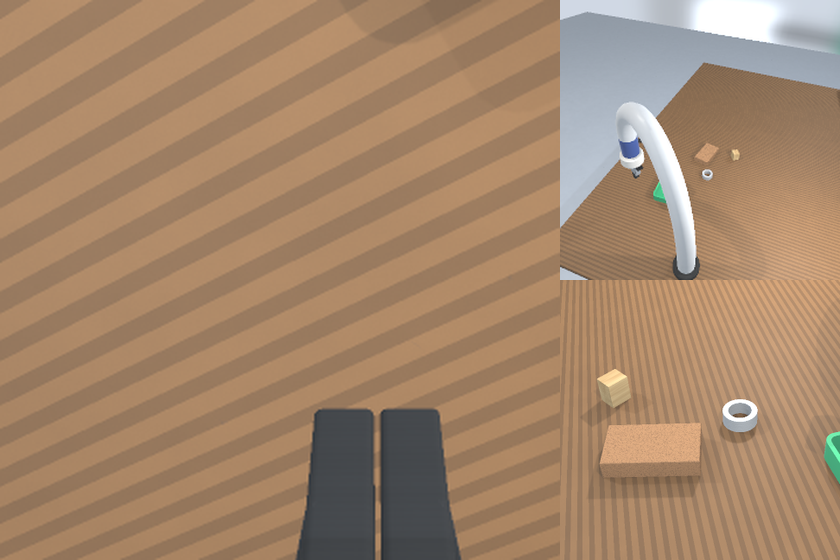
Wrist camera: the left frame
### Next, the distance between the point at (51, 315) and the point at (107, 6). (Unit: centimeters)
That's roughly 9.6 cm.

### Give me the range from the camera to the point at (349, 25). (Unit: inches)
8.6 in, roughly.

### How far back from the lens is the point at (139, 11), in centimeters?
22.2 cm, roughly.

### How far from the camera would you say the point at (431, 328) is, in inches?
Around 10.2 in.

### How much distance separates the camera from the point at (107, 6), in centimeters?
That's 22.2 cm.

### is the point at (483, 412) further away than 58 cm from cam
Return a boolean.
false

